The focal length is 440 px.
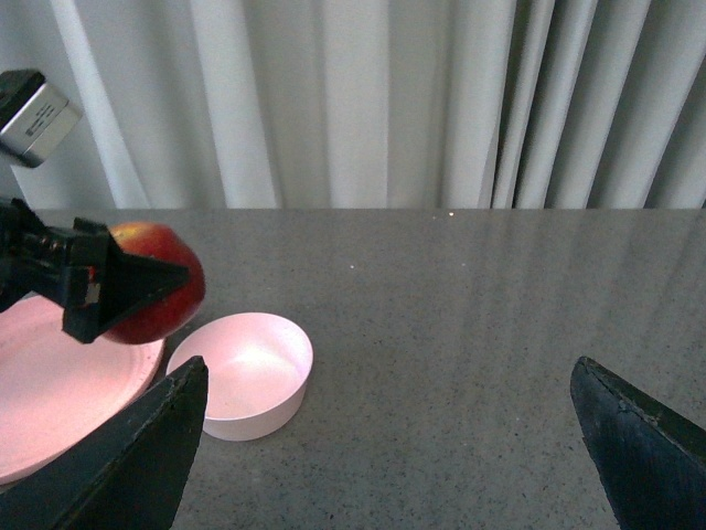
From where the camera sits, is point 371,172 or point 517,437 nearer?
point 517,437

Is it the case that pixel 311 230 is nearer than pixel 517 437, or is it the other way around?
pixel 517 437

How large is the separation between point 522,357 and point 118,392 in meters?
0.387

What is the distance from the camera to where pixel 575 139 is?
64.4 cm

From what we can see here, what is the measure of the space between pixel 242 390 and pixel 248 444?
0.057m

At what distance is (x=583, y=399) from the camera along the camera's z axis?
0.097 metres

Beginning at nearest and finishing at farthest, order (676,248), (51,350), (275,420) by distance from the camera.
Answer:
(275,420), (51,350), (676,248)

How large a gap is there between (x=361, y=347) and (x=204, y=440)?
17.1 centimetres

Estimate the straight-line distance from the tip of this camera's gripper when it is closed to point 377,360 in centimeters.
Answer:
34.3

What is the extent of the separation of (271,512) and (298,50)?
1.882 ft

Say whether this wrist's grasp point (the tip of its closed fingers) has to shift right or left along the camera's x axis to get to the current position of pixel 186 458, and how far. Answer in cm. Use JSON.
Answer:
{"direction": "left", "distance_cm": 4.2}

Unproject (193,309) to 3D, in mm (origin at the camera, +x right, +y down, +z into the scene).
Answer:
(-114, 28, 312)

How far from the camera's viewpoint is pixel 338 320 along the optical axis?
488mm

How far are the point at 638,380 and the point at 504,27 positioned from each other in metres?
0.432

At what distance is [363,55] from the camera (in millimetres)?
597

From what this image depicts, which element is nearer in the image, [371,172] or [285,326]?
[285,326]

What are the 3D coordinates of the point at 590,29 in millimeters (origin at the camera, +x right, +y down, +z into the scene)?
(305, -310, 560)

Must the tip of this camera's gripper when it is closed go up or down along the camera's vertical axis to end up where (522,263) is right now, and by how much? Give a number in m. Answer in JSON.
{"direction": "up", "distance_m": 0.032}

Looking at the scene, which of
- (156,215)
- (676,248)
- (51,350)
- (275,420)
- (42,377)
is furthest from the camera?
(156,215)

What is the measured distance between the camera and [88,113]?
2.127 feet

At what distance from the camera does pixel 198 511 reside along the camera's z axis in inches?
12.29

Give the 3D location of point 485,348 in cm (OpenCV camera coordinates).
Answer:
(13.6, 8.0, 45.0)

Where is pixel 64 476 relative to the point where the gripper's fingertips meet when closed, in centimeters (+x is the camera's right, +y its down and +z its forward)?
(-5.0, 0.8, -3.6)

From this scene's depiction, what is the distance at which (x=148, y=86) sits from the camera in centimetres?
63.1

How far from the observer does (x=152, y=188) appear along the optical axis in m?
0.714

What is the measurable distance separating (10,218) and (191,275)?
4.15 inches

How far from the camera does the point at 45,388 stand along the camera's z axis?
15.80 inches
